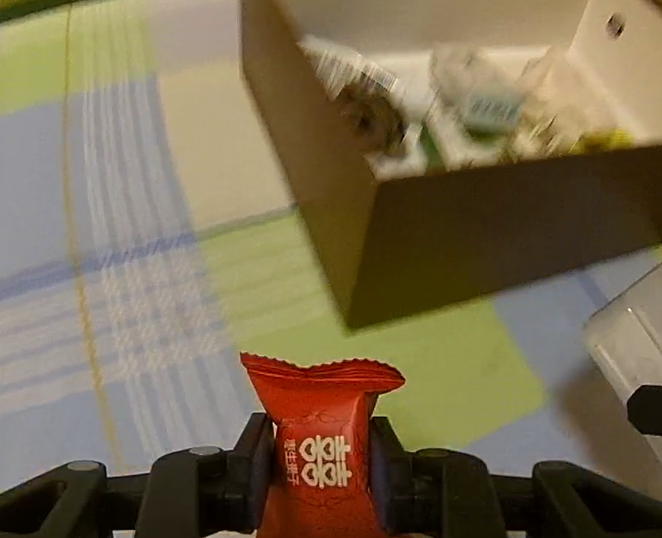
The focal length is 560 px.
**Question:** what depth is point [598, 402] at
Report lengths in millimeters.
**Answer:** 288

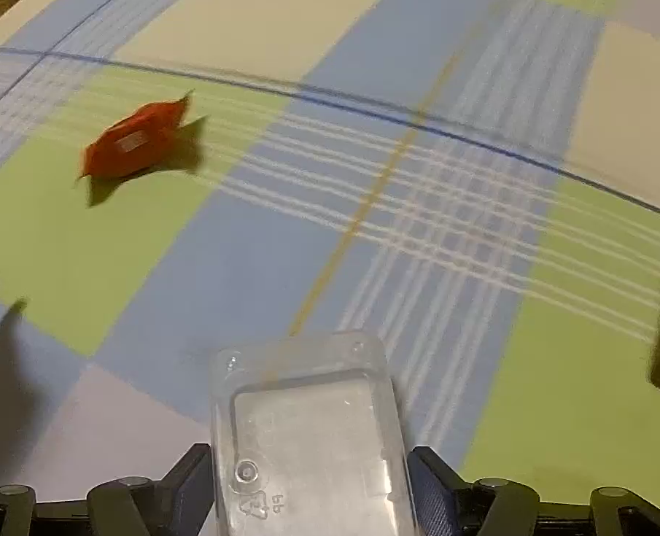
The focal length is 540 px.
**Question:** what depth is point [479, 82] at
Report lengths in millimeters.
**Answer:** 280

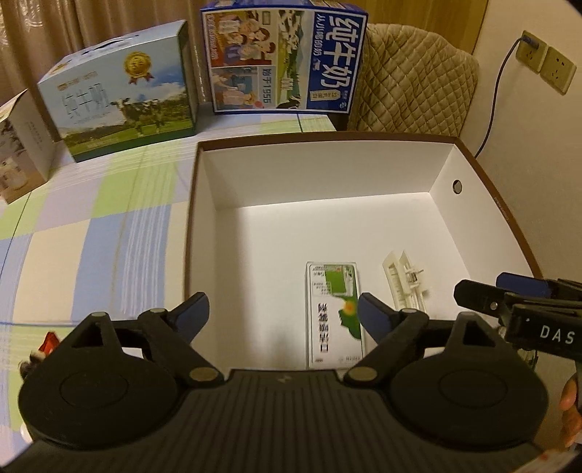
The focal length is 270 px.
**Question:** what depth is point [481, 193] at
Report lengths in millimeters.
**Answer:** 277

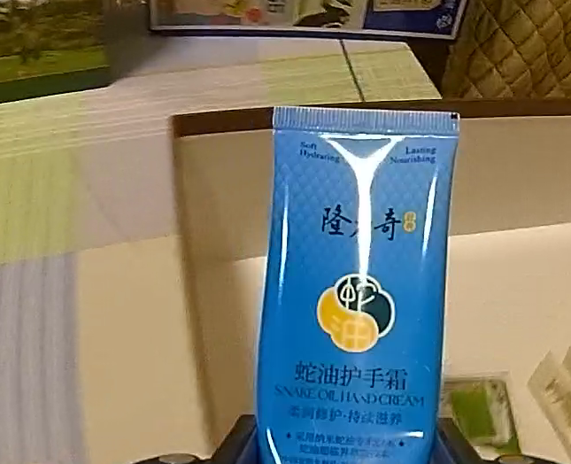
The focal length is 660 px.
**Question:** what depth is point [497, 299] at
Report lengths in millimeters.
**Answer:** 397

